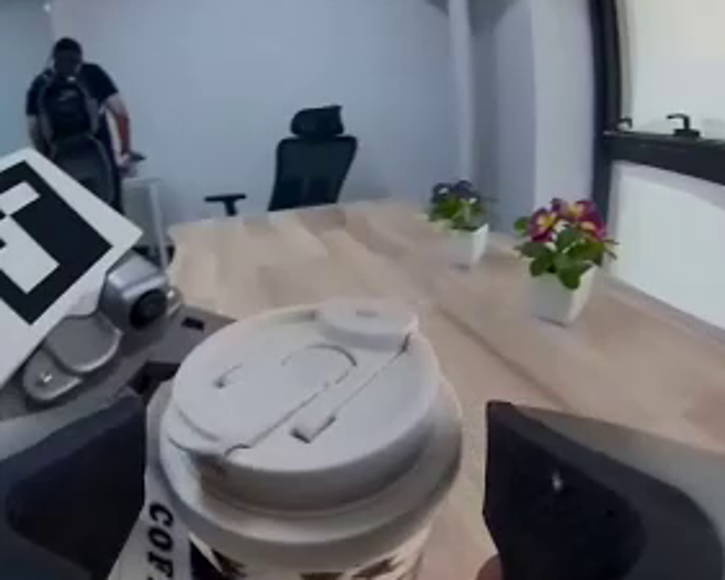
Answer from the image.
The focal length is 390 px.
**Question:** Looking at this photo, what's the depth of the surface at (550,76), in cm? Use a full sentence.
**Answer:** The range from the camera to the surface at (550,76) is 135.3 centimetres.

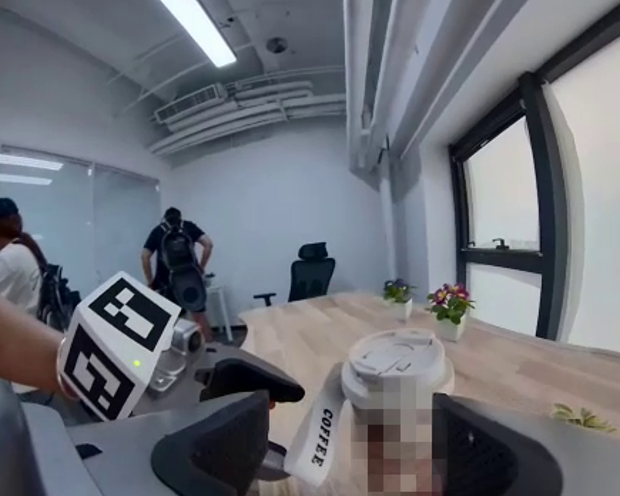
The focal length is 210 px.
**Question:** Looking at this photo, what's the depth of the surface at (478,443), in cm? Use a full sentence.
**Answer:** The range from the camera to the surface at (478,443) is 3.5 centimetres.

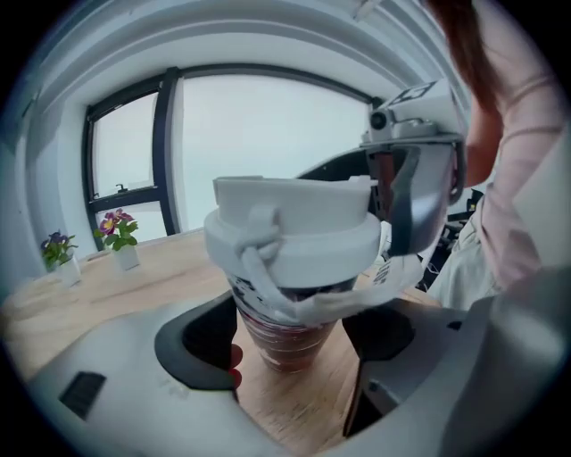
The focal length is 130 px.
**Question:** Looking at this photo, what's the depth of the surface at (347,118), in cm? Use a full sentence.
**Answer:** The range from the camera to the surface at (347,118) is 90.6 centimetres.

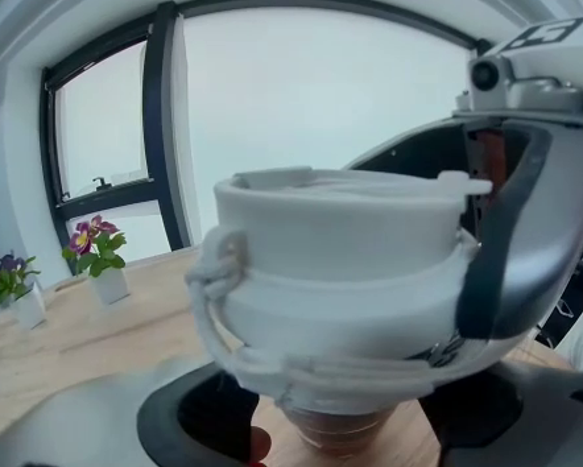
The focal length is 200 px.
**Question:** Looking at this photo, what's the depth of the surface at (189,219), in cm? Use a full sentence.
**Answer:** The range from the camera to the surface at (189,219) is 101.0 centimetres.

